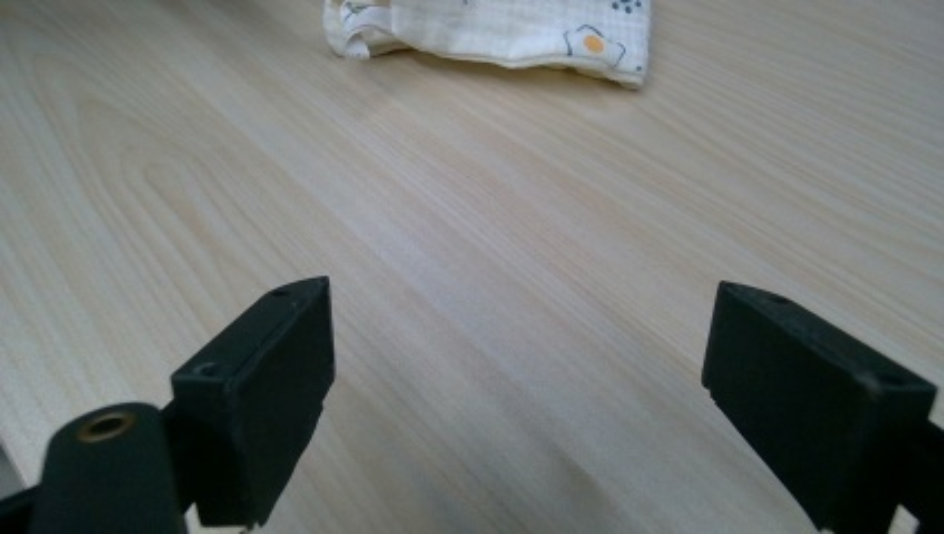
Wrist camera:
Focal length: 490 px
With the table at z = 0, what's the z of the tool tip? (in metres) 0.040
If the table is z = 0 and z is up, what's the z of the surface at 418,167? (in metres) 0.000
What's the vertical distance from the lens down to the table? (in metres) 0.134
